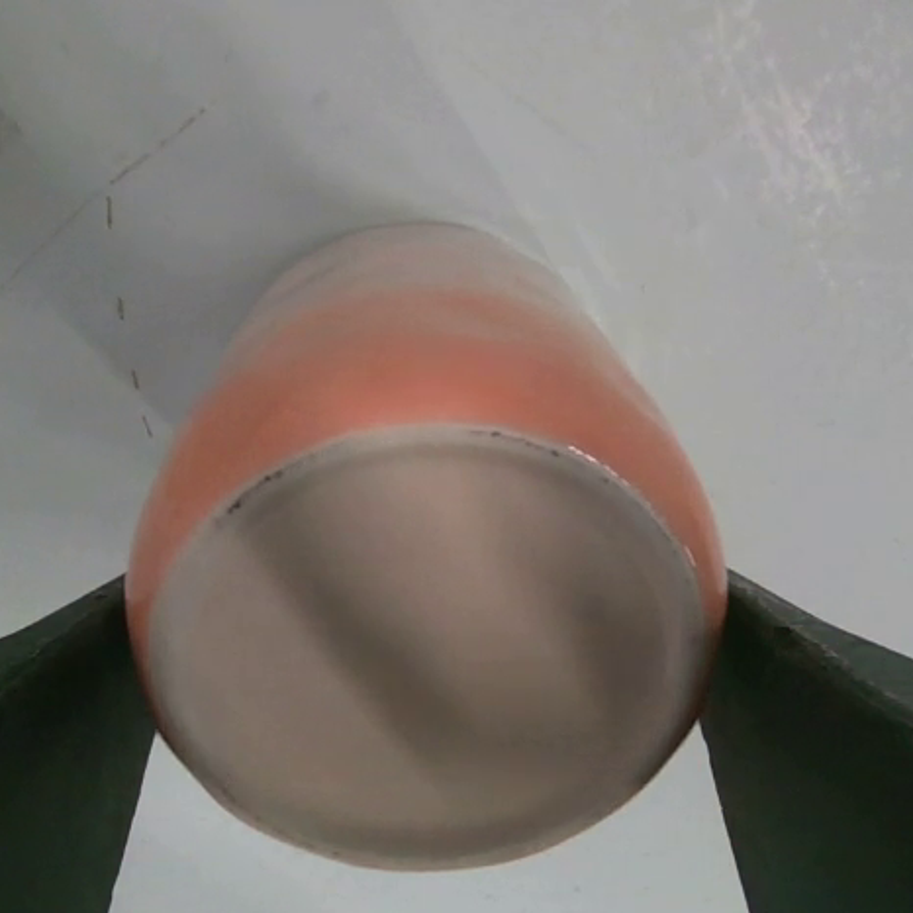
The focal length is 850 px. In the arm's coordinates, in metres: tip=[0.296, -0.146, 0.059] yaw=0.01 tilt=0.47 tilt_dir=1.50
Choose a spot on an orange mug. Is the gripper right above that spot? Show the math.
Orange mug: at (424, 371)
Going straight down, the gripper lands at: (428, 579)
Gap right in the picture: about -0.002 m
Gap up in the picture: about 0.048 m
Picture right, in the arm's axes = (cos(yaw), sin(yaw)) = (cos(0.01), sin(0.01)) = (1.000, 0.010)
Picture up, in the arm's axes = (-sin(yaw), cos(yaw)) = (-0.010, 1.000)
Move = gap right * picture right + gap up * picture up = -0.002 * (1.000, 0.010) + 0.048 * (-0.010, 1.000) = (-0.002, 0.048) m
Target = tip + move = (0.296, -0.146) + (-0.002, 0.048) = (0.294, -0.098) m
Length of the move = sqrt((-0.002)^2 + 0.048^2) = 0.048 m
Lined up (within 0.02 m)? 0.048 >= 0.02, so no
